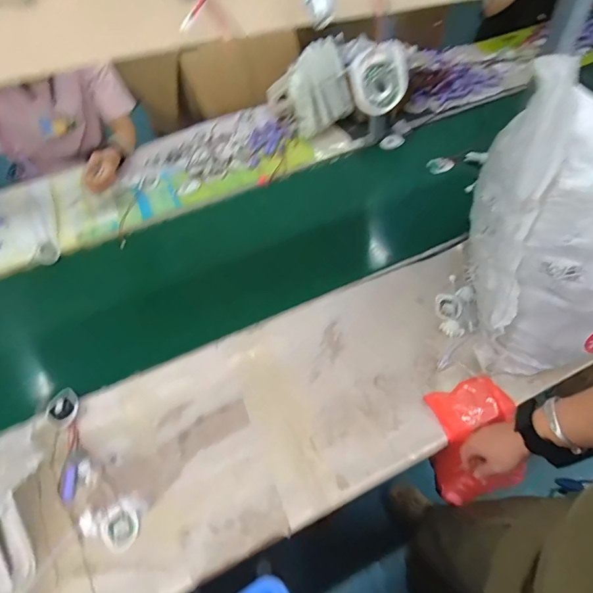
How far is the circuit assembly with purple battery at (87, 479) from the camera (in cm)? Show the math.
Opposite edges: (61, 471), (136, 539)
Real span ≈ 15.3 cm
Apparent span = √((136 − 61)² + (539 − 471)²) = 101 px
Focal length ≈ 400 px
Depth = focal length × real span ÷ apparent span = 400 × 15.3 ÷ 101 = 60.6 cm
